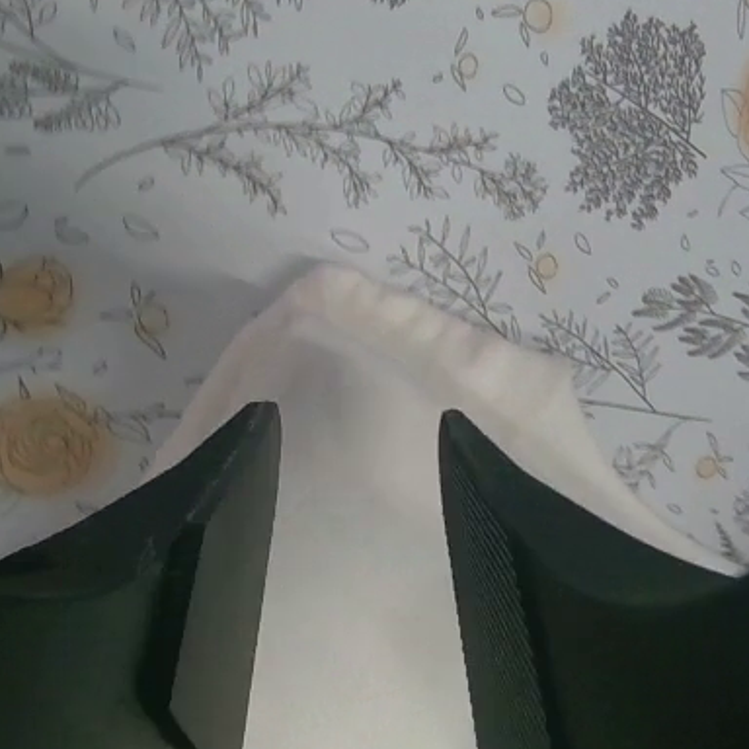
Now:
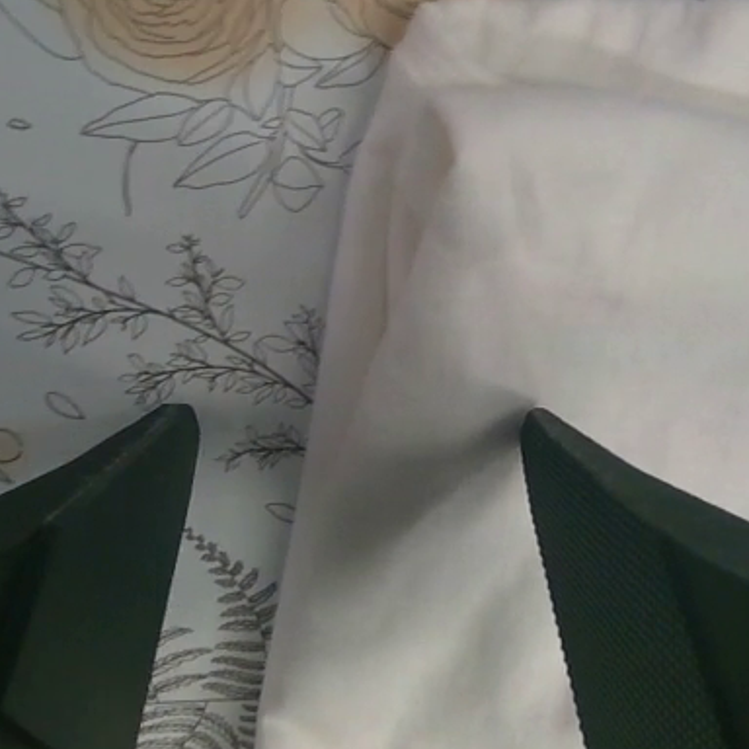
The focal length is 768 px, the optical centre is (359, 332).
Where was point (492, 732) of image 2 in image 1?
out of view
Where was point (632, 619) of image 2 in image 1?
on the gripper
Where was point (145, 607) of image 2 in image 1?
on the gripper
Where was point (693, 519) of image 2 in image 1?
on the gripper
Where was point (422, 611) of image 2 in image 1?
out of view
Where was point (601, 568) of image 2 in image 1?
on the gripper
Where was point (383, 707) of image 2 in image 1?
out of view
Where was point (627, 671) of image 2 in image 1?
on the gripper
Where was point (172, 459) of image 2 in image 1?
on the gripper
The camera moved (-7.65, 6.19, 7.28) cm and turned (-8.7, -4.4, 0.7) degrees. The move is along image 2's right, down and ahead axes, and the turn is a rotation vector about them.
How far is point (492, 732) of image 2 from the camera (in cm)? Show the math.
Same point in image 1: out of view, so can't triangulate
Depth ~ 17.5 cm
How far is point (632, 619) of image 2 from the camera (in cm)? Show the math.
Same point in image 1: it moves with the camera, so can't triangulate
Depth ~ 8.7 cm
